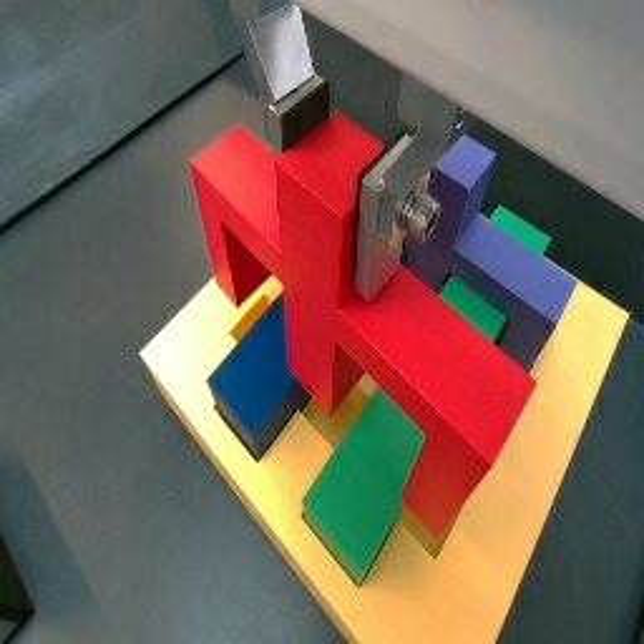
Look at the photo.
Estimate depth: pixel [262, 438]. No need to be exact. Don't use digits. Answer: two hundred eleven millimetres
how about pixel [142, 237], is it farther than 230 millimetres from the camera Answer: yes
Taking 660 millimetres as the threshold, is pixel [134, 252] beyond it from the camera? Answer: no
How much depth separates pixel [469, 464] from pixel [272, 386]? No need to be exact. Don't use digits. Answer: eighty-three millimetres
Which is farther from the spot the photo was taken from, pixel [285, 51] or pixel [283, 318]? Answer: pixel [283, 318]
